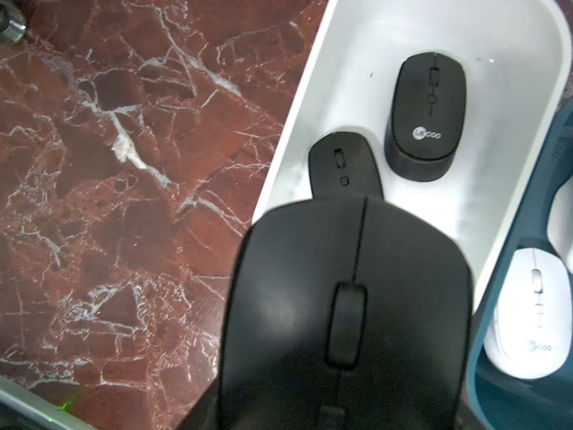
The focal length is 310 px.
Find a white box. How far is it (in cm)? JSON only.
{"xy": [440, 2], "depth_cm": 23.4}
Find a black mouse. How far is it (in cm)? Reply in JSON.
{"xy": [345, 315], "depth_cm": 6.4}
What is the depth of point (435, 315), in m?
0.07
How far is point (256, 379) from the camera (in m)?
0.07
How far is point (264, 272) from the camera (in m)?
0.07
